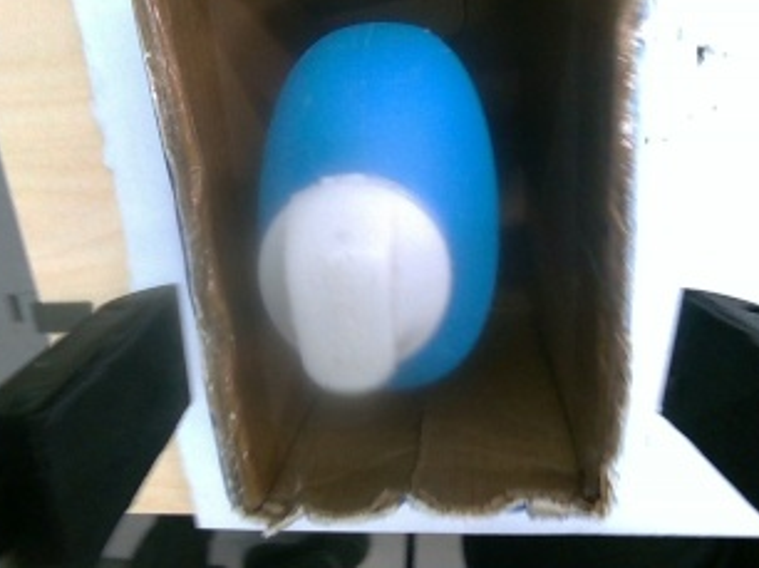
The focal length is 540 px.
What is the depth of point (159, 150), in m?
0.299
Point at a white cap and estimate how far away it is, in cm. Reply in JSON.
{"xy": [355, 276], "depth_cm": 8.8}
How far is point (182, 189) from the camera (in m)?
0.122
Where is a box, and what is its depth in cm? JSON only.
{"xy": [492, 442], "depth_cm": 15.1}
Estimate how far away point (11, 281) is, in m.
1.083
